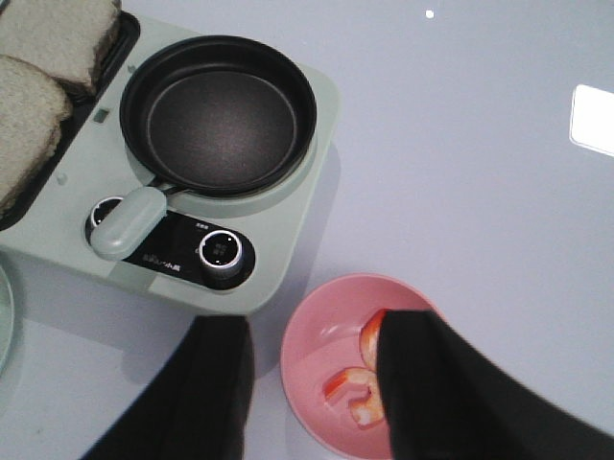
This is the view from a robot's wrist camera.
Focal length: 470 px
### Pixel (329,345) is further than pixel (153,442) by how much?
[A] 19.2 cm [B] 31.9 cm
B

### Pixel (442,208) is further than pixel (430,371) by how much?
[A] 38.4 cm [B] 155.2 cm [C] 97.4 cm [D] 61.1 cm
A

### Pixel (105,58) is further than pixel (453,434) by how much?
[A] 36.8 cm [B] 25.9 cm
A

### From the camera, how far is pixel (492,118)?
[A] 101.3 cm [B] 53.5 cm
B

